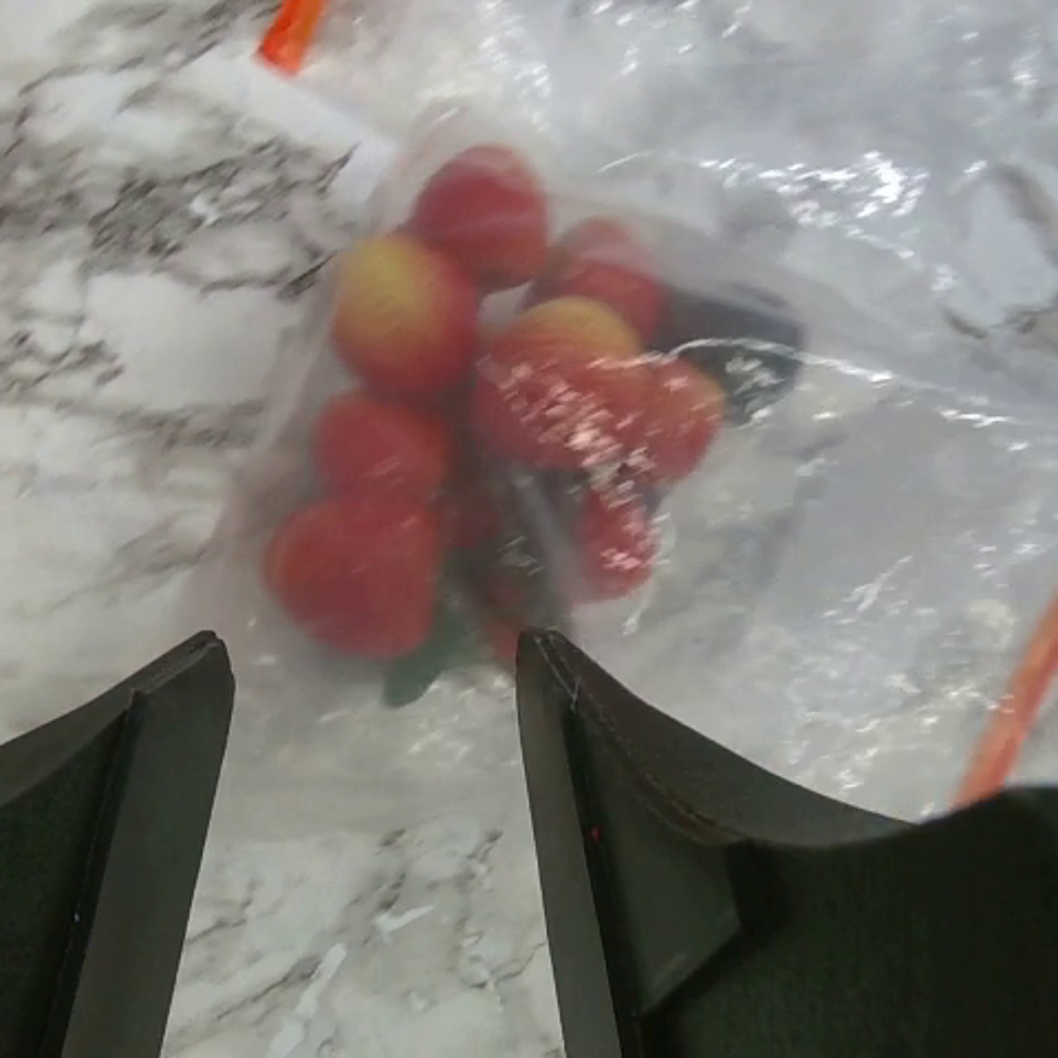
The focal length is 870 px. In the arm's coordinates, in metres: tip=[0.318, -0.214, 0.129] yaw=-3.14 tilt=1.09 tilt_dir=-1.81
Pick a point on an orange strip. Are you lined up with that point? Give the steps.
Orange strip: at (289, 34)
Where the gripper would land if lowered straight down: (225, 660)
Offset right in the image ≈ 0.011 m
Offset up in the image ≈ 0.194 m
Image right, in the arm's axes = (cos(yaw), sin(yaw)) = (cos(-3.14), sin(-3.14)) = (-1.000, -0.002)
Image up, in the arm's axes = (-sin(yaw), cos(yaw)) = (0.002, -1.000)
Move = offset right × image right + offset up × image up = 0.011 × (-1.000, -0.002) + 0.194 × (0.002, -1.000) = (-0.011, -0.194) m
Goal = tip + move = (0.318, -0.214) + (-0.011, -0.194) = (0.307, -0.408) m
Length of the move = √((-0.011)² + (-0.194)²) = 0.194 m
Lined up (within 0.02 m)? 0.194 ≥ 0.02, so no
